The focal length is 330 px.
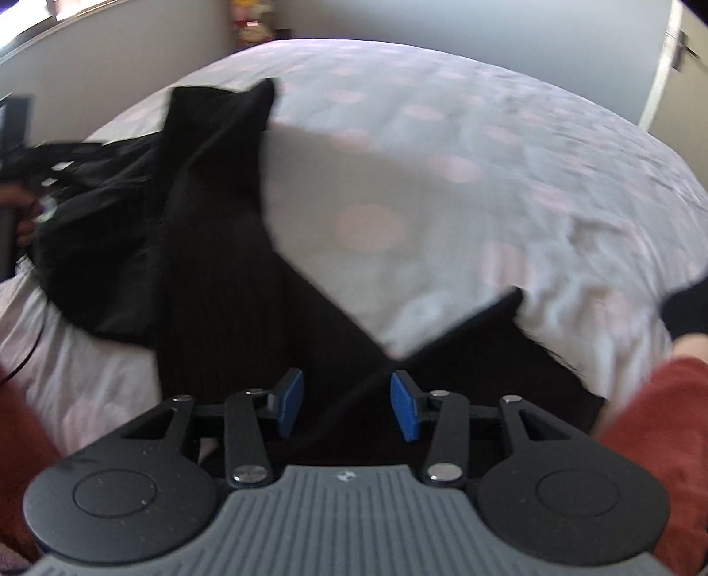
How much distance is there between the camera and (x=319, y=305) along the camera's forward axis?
275 millimetres

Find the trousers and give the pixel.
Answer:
[213,248]

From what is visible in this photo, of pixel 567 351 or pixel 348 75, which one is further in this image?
pixel 348 75

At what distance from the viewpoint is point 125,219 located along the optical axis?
332 millimetres

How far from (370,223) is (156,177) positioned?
0.263 m

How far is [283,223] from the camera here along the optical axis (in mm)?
369

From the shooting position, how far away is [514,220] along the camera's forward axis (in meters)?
0.386

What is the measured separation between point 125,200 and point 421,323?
1.252ft

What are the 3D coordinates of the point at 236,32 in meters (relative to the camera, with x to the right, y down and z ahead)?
(-0.742, -1.730, 1.550)

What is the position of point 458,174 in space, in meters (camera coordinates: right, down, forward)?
(0.154, -0.178, 0.436)

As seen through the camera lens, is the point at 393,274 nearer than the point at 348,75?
Yes

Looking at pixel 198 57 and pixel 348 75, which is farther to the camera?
pixel 198 57

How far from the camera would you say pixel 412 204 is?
0.393 m

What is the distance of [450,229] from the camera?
1.215 ft

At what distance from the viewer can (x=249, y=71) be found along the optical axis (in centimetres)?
76.1

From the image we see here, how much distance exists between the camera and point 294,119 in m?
0.530

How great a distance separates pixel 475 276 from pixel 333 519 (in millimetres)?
320

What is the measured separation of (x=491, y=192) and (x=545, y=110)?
523mm

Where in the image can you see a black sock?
(686, 306)
